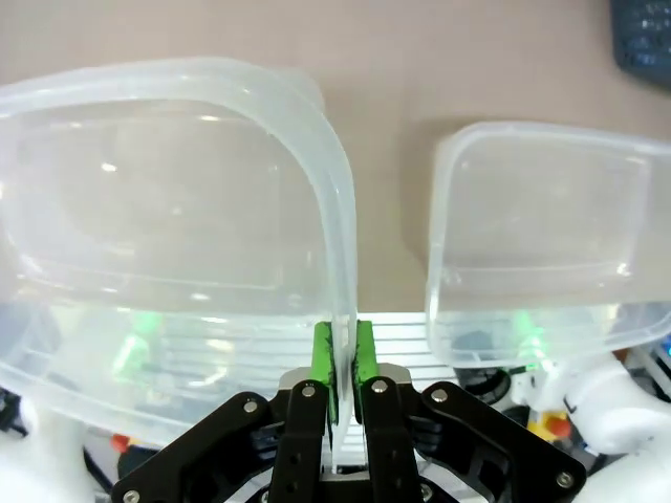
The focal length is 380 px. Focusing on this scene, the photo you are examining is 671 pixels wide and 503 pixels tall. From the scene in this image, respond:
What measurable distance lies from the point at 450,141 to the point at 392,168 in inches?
2.37

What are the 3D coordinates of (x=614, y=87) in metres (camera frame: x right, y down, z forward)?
(0.296, -0.183, 0.296)

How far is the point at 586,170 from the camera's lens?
1.104ft

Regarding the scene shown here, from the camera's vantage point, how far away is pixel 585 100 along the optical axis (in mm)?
305

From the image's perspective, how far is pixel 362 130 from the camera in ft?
1.08

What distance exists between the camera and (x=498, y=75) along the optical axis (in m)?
0.30

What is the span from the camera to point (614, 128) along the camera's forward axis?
31.5 cm

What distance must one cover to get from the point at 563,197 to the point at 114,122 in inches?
18.01

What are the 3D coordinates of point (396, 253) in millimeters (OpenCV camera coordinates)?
(62, -6, 381)

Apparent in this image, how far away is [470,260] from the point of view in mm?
383

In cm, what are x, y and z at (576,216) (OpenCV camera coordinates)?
(26.4, -4.7, 35.9)

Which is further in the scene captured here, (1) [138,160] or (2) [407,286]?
(2) [407,286]

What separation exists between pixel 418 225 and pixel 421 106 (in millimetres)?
116

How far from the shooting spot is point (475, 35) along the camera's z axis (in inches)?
11.32

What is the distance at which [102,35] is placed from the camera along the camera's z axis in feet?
0.92

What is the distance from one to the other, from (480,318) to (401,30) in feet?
1.04

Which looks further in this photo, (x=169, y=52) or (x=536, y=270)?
(x=536, y=270)

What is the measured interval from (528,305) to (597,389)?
19.6cm

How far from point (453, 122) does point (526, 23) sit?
0.13 metres

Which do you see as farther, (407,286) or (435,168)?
(407,286)

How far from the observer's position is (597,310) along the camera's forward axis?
411 millimetres
